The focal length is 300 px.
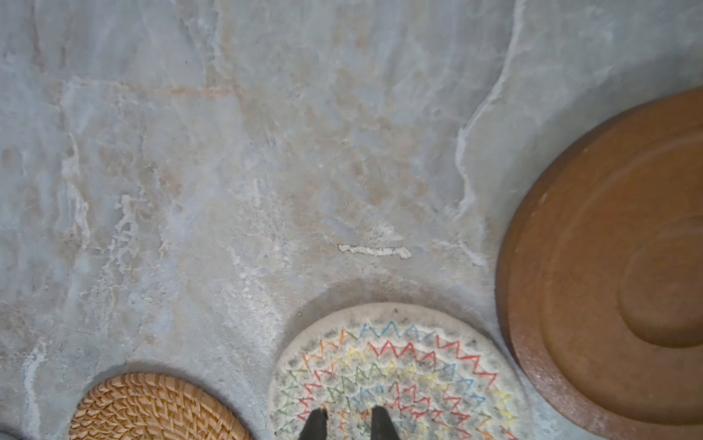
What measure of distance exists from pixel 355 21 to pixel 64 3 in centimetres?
11.4

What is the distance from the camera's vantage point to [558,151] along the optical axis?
103mm

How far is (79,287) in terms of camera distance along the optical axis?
5.32 inches

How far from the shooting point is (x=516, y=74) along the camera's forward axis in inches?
4.01

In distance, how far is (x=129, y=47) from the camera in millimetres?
119

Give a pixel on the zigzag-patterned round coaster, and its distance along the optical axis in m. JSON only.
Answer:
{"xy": [401, 393], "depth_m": 0.113}

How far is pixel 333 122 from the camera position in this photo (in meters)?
0.111

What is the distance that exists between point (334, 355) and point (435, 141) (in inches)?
3.27

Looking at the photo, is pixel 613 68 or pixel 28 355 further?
pixel 28 355

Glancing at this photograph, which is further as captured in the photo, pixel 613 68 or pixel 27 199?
pixel 27 199

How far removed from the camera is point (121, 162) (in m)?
0.125

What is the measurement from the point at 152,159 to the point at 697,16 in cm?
18.5

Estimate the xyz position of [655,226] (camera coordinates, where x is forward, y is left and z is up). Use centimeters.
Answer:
(9.7, -9.6, -0.2)

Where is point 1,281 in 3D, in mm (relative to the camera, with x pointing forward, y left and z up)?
(141, 173, -28)

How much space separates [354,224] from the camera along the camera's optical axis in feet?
0.374

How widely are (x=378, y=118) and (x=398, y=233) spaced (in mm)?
39

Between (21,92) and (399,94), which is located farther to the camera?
(21,92)

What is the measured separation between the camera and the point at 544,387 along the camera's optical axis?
10.5cm
